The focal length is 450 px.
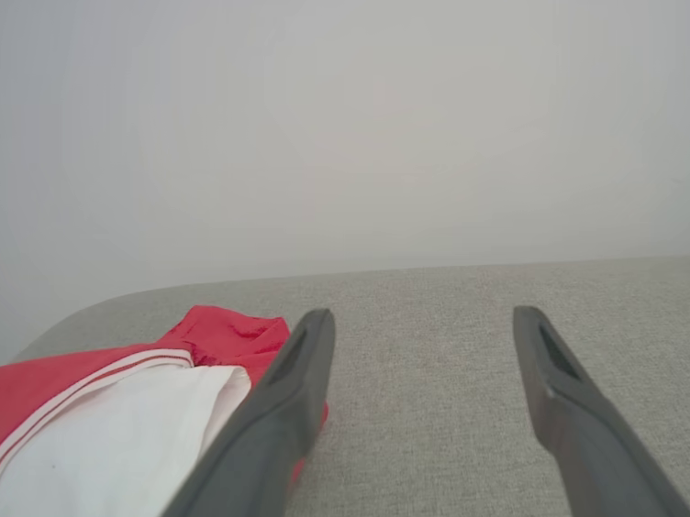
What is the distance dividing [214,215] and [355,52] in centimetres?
27.0

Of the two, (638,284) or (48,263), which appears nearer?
(638,284)

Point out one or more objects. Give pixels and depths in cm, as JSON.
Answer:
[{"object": "garment", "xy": [46, 442], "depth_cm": 23.5}]

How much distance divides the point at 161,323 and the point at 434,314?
0.754 ft

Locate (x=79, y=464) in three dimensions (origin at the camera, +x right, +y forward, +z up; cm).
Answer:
(-11.7, 22.4, -9.2)

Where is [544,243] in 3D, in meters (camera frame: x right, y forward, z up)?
(0.278, 0.597, 0.020)

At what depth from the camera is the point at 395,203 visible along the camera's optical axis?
0.587 meters

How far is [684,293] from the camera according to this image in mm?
329

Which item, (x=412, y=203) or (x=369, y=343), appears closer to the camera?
(x=369, y=343)

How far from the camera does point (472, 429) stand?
25.0 centimetres

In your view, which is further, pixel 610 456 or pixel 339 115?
pixel 339 115

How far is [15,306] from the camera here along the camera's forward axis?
70.3 centimetres

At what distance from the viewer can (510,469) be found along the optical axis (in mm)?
224

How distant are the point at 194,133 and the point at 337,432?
0.420m

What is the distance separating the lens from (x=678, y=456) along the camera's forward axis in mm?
209

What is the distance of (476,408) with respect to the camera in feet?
0.861

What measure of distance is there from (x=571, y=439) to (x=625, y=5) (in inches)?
22.50

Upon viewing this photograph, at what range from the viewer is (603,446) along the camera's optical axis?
2.49 inches
